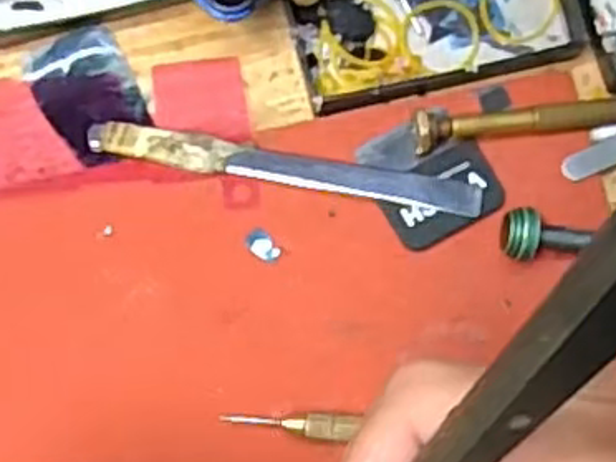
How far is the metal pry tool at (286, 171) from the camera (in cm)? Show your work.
Opposite edges: (88, 134), (483, 206)
Physical size across the line of sight ≈ 13.3 cm
Size in the image = sqrt((483 - 88)^2 + (206 - 134)^2) = 402 px
Focal length ≈ 980 px
Depth = focal length * physical size / size in the image = 980 * 13.3 / 402 = 32.4 cm
